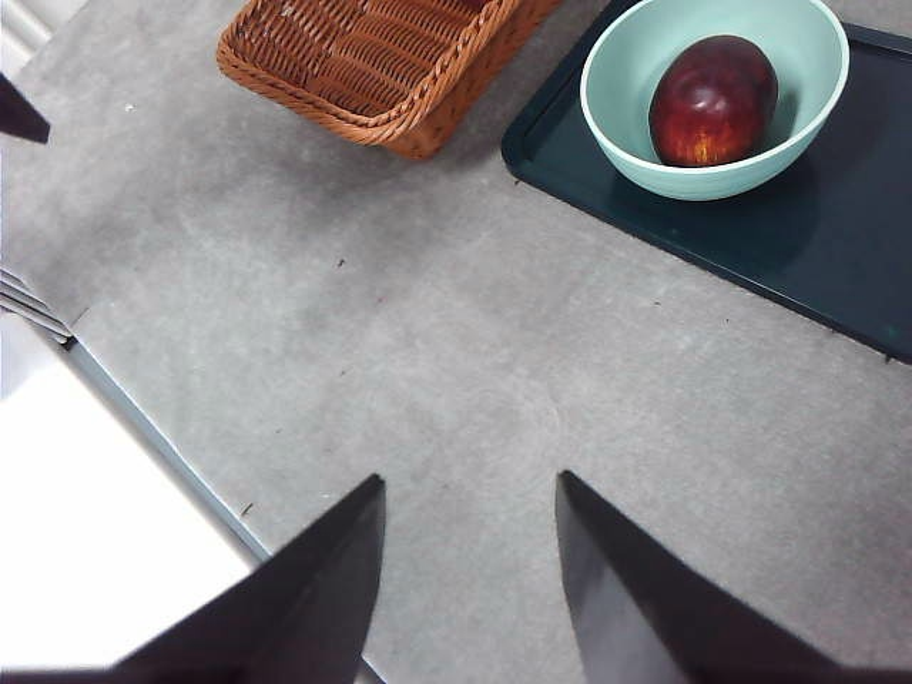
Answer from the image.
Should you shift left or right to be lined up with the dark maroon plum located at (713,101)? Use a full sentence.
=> Aligning the TCP with the dark maroon plum located at (713,101) requires a shift to the right.
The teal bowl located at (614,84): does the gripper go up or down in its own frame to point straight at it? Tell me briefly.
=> It's up in the gripper's frame.
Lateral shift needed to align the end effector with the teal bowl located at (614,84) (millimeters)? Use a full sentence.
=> Laterally, the teal bowl located at (614,84) lies away from the gripper tips by 78mm to the right.
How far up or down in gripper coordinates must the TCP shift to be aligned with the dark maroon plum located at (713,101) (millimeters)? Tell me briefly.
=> Go 67mm up.
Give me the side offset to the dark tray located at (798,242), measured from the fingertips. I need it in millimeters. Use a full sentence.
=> The off-center distance of the dark tray located at (798,242) from the gripper centerline is 162mm to the right.
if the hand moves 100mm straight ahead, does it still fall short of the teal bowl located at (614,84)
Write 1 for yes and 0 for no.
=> 1
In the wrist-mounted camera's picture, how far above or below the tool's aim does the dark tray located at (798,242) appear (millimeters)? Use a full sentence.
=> For the arm to point straight at the dark tray located at (798,242), its up/down shift in the gripper's own frame is 2mm up.
